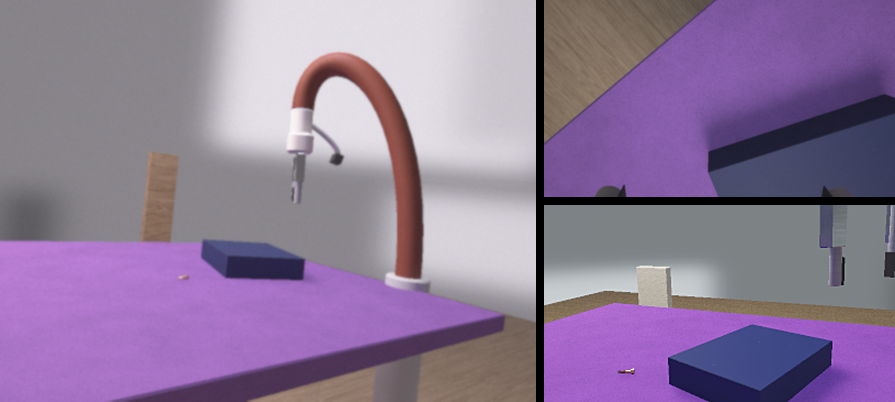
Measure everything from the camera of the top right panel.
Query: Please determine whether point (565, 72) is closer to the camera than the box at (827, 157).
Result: no
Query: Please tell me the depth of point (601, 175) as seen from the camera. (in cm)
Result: Maybe 28.2 cm.
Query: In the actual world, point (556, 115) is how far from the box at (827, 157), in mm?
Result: That's roughly 1362 mm.
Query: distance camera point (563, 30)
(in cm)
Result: 105.6 cm or so.
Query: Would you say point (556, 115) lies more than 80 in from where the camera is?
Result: no
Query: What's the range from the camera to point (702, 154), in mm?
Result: About 278 mm.
